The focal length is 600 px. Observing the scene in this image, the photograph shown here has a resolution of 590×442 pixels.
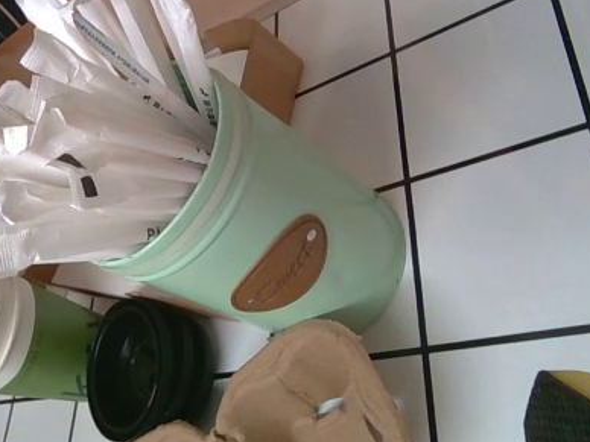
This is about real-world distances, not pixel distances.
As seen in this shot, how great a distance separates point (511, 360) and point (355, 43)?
0.802 ft

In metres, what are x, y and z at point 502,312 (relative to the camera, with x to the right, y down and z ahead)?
(0.100, 0.044, 0.309)

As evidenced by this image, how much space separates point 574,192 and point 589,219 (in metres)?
0.016

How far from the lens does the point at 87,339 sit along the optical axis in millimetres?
437

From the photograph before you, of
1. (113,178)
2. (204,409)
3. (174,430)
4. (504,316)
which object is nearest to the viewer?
(113,178)

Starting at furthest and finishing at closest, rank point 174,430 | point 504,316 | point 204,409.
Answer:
point 204,409 > point 174,430 > point 504,316

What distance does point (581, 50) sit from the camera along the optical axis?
33.3cm

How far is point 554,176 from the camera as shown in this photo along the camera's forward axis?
31.8 cm

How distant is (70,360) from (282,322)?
0.192m

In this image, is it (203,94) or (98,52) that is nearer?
(98,52)

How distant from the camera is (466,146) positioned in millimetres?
353

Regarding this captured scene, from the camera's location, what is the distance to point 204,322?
0.422 metres

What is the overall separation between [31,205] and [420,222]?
0.749ft

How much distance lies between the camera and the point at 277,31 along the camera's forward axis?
49.7cm

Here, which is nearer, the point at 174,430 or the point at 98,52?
the point at 98,52

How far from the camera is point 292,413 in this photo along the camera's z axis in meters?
0.342

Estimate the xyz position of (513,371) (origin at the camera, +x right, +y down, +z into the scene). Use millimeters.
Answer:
(100, 69, 296)

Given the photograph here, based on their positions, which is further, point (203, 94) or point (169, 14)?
point (203, 94)

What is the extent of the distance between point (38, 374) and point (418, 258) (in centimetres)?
26.9

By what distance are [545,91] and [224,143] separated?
0.194 metres

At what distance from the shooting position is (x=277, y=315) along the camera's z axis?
307 mm

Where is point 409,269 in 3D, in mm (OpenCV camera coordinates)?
(63, 27, 347)

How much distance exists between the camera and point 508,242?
0.319 meters
